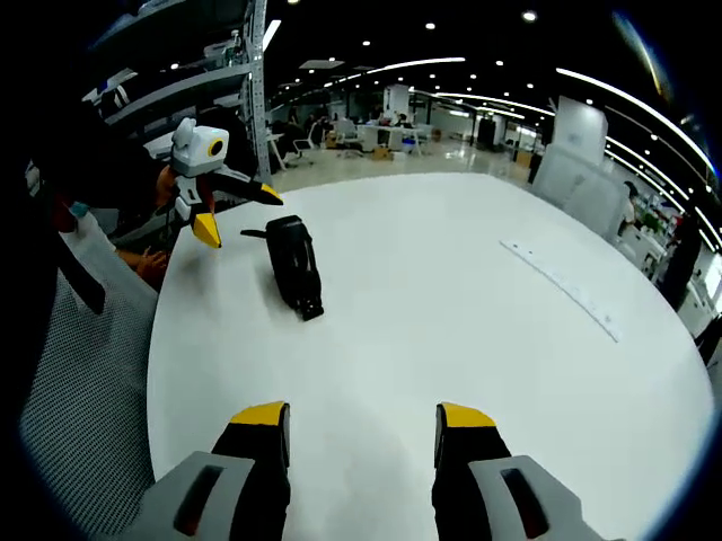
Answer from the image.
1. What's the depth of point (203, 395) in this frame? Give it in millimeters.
It's roughly 167mm from the lens.
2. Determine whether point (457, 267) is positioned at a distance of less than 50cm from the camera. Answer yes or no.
yes
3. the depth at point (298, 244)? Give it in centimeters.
I'd say 24.4cm.
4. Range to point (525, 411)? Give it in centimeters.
Depth: 15.6cm.
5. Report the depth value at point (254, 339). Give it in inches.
Depth: 8.6in.
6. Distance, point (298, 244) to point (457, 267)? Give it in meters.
Straight line: 0.205m.
